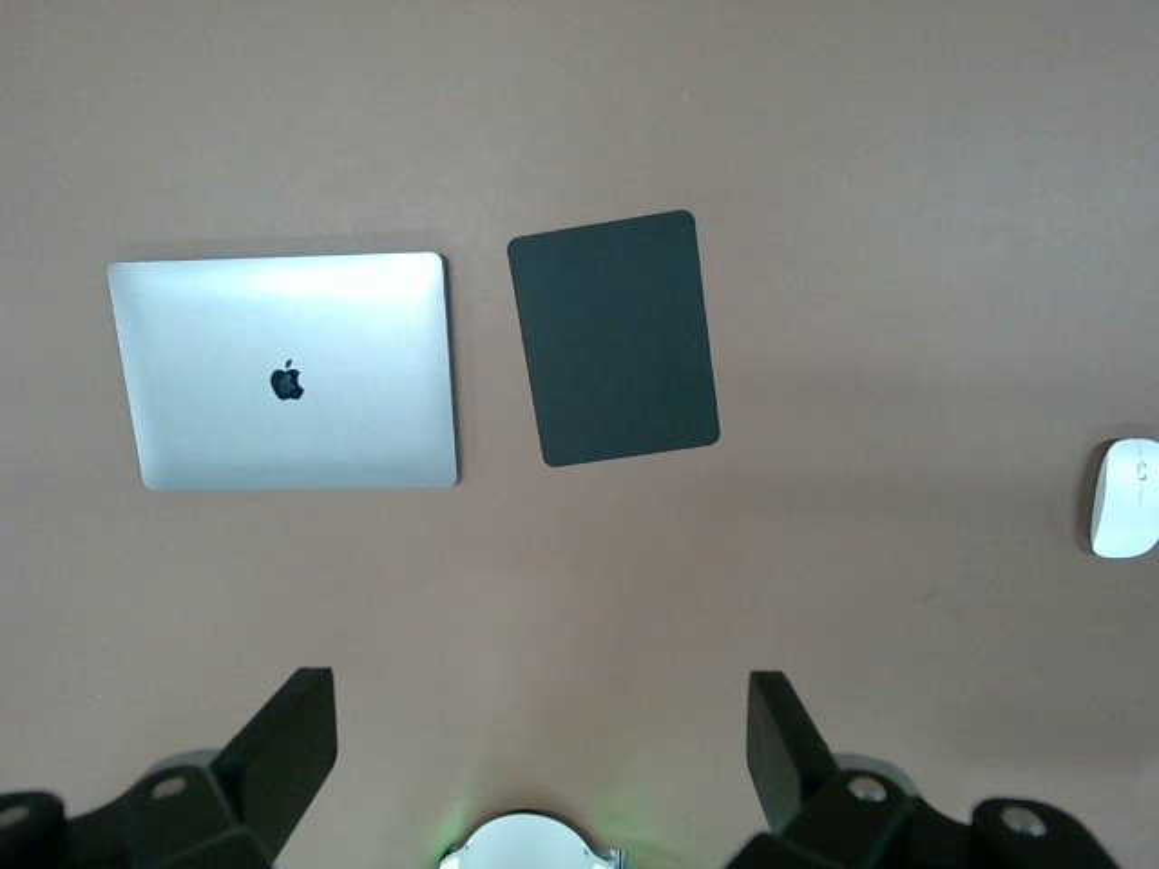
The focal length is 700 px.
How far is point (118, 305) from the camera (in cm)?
63.0
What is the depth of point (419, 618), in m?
0.694
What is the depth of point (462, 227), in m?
0.613
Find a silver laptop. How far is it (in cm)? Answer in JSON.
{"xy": [287, 372], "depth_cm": 63.4}
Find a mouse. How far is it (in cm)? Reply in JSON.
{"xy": [1125, 516], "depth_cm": 62.5}
